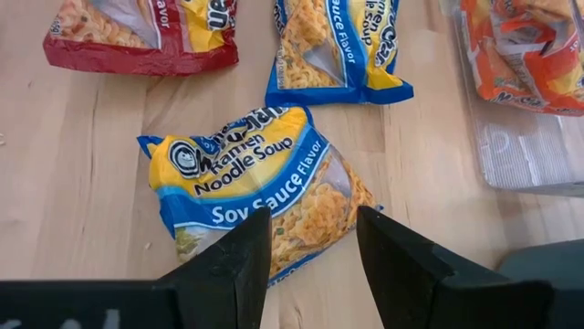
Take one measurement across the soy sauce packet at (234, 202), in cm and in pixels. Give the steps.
True size ≈ 11.5 cm
Endpoints: (163, 222), (353, 170)
Apparent size = √((353 − 163)² + (222 − 170)²) = 197 px
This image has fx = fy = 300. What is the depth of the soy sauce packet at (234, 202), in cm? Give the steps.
Depth = focal length × true size ÷ apparent size = 300 × 11.5 ÷ 197 = 17.5 cm
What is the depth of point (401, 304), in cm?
7.4
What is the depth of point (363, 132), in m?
0.242
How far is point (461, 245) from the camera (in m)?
0.237
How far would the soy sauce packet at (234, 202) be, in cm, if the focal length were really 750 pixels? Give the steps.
Depth = focal length × true size ÷ apparent size = 750 × 11.5 ÷ 197 = 43.8 cm
